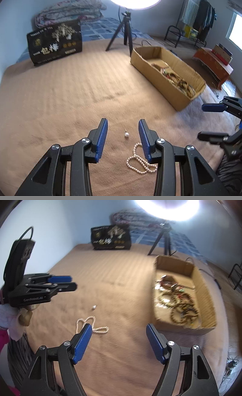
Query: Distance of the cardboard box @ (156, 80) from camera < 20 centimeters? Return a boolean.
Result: false
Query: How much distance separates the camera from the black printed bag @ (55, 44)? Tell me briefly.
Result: Depth: 30.5 centimeters.
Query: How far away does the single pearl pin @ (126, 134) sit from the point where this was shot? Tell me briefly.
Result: Its depth is about 20.6 centimeters.
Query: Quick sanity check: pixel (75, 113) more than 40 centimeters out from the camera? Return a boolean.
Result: false
